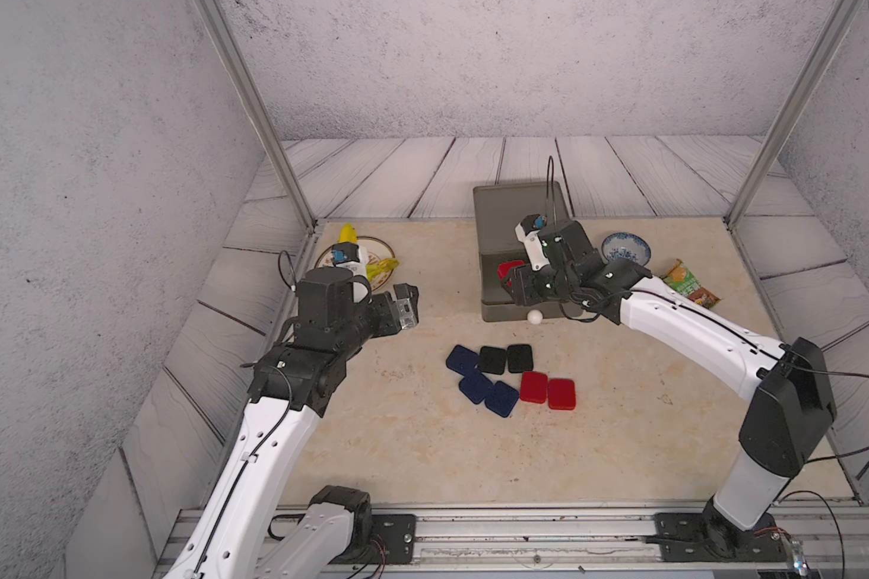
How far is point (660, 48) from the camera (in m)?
0.922
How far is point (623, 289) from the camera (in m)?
0.581
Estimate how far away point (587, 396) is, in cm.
91.2
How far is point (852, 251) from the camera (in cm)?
86.1
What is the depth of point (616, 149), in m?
1.114
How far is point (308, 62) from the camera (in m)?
0.939
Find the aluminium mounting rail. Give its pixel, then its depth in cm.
(826, 539), 75.8 cm
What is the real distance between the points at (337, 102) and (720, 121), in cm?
88.5
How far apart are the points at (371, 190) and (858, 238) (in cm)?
108.9
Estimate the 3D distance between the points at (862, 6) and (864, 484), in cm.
88.7
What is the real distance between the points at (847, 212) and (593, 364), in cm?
58.3
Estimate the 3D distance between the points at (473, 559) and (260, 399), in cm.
48.8
